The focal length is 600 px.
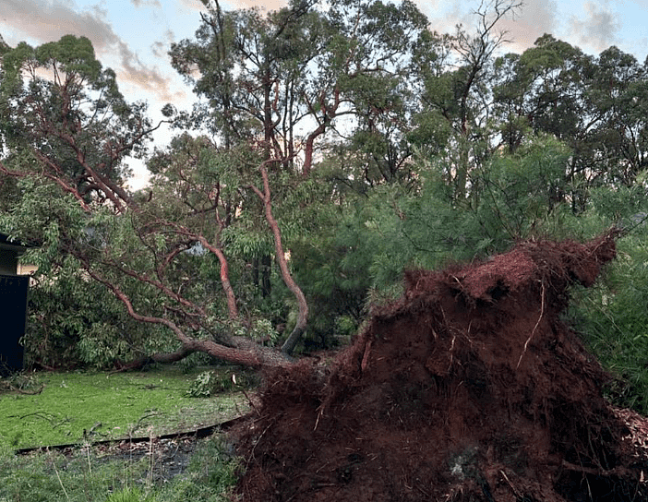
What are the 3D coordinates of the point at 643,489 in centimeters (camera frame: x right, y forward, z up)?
(208, 390, -155)

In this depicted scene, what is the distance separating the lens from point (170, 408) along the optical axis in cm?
804

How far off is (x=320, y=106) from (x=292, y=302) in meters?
5.35

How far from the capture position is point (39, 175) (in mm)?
11492

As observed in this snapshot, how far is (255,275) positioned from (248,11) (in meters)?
8.35

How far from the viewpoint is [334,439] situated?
4.14 m

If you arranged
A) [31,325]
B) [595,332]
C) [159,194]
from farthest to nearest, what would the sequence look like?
[159,194]
[31,325]
[595,332]

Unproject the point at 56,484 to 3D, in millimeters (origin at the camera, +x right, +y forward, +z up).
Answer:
(-1939, 4352, -1698)

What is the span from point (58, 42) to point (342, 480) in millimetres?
17165

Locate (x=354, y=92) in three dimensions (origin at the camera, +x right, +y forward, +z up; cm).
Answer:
(79, 1536, 405)

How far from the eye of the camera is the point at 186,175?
51.9 ft

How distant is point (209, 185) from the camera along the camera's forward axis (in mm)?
14547

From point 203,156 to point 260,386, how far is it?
35.4 feet

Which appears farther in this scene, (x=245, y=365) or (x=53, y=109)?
(x=53, y=109)

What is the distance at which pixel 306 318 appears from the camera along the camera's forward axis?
9734 millimetres

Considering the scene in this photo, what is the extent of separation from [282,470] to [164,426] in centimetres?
326

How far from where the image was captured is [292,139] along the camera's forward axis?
1941 centimetres

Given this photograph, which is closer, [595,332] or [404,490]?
[404,490]

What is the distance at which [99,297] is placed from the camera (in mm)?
10984

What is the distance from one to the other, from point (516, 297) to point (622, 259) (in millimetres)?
1806

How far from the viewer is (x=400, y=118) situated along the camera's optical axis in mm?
16719

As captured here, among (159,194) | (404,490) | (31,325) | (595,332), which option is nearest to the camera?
(404,490)

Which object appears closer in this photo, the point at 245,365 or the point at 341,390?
the point at 341,390
